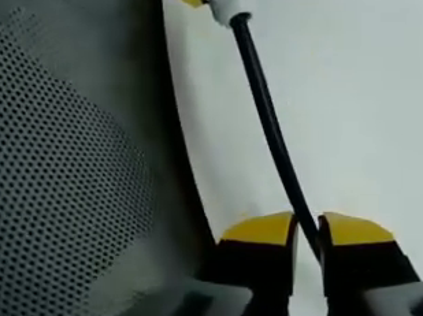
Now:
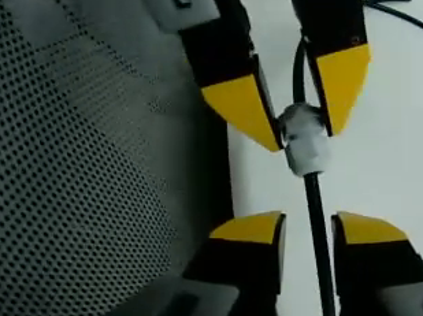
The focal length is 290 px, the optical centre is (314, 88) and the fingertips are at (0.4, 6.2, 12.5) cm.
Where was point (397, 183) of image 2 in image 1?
[358, 69]
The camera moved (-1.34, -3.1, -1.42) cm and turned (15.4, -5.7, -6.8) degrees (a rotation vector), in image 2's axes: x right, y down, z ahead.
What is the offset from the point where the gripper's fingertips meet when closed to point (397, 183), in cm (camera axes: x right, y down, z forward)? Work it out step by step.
In image 1: (358, 69)
Lens distortion: too large to triangulate
Estimated depth ≈ 22.3 cm
Right of the camera ≈ 6.8 cm
Down from the camera ≈ 7.9 cm
From the fingertips = (right, down, depth) - fingertips = (6.8, 7.9, 22.3) - (0.4, 6.2, 12.5) = (6.4, 1.7, 9.8) cm
Between the fingers? no
